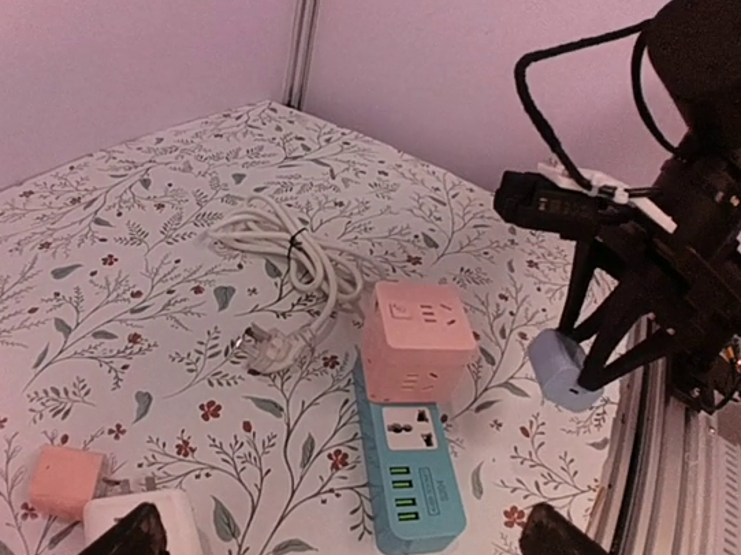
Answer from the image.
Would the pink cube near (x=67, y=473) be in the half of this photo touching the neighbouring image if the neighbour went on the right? no
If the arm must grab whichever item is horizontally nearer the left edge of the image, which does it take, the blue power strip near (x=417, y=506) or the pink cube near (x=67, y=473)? the pink cube
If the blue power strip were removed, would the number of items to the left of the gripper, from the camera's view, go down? no
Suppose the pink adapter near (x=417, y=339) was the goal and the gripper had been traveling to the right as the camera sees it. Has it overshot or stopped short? stopped short
